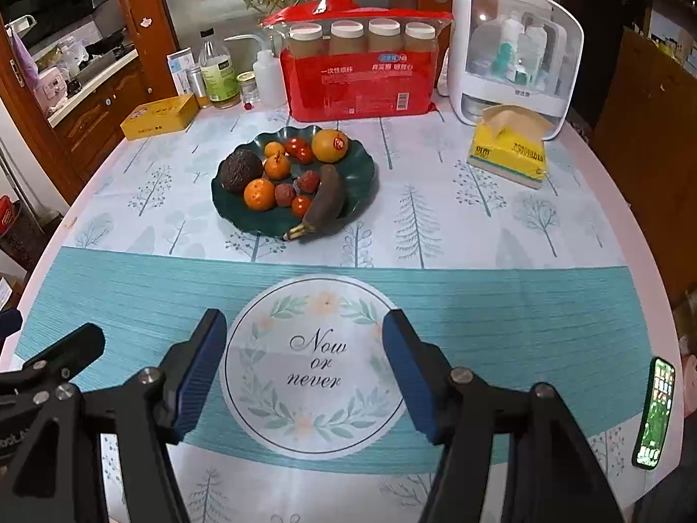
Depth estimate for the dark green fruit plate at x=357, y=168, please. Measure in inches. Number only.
17.7
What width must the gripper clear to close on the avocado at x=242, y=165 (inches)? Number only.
2.6
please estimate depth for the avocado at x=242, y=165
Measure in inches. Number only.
16.7
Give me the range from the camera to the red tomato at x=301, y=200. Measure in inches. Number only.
15.9
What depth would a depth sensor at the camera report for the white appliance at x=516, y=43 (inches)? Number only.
16.2
